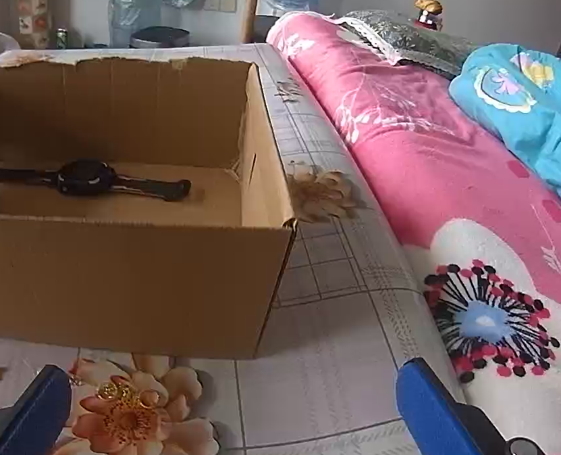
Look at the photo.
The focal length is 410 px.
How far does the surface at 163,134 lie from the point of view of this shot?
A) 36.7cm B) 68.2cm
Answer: A)
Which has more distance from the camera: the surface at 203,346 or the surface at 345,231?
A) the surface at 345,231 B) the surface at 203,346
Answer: A)
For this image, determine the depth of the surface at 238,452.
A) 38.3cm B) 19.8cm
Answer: B)
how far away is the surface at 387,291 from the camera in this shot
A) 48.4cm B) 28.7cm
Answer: B)
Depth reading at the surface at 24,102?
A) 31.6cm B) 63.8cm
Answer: A)
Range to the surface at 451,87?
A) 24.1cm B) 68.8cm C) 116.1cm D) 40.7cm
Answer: B)
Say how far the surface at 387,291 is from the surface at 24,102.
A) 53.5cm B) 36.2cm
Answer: B)
